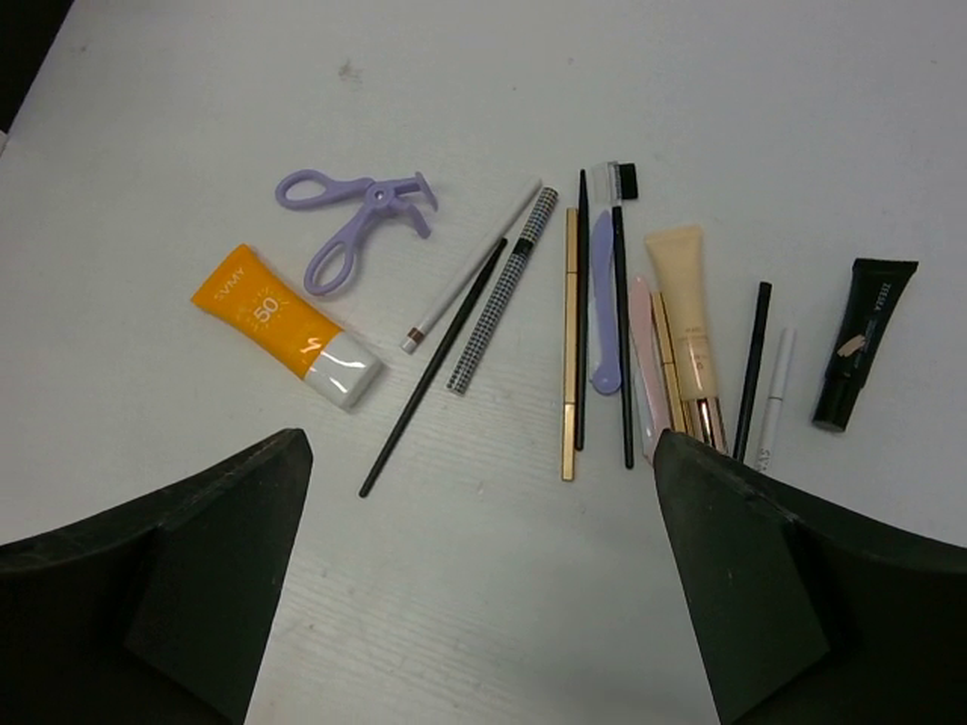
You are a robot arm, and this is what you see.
> I need to line up with the thin black brush. How far sideways?
(a) 2.5 cm to the right (b) 2.5 cm to the left
(b)
> I need to line up with the black tube at x=865, y=340. How far sideways?
(a) 19.2 cm to the right (b) 19.2 cm to the left
(a)
> I need to line up with the gold pencil at x=573, y=340. How far sideways?
(a) 5.0 cm to the right (b) 5.0 cm to the left
(a)
> I need to line up with the beige tube at x=688, y=323. How far sideways?
(a) 10.9 cm to the right (b) 10.9 cm to the left
(a)
> I need to line up with the orange tube at x=280, y=320. How far sideways?
(a) 10.9 cm to the right (b) 10.9 cm to the left
(b)
> I need to line up with the checkered pencil at x=502, y=289. How far sideways?
1.2 cm to the right
> Is the black tube at x=865, y=340 still farther away than 5.8 cm along the line the tool tip is pointing?
(a) No (b) Yes
(b)
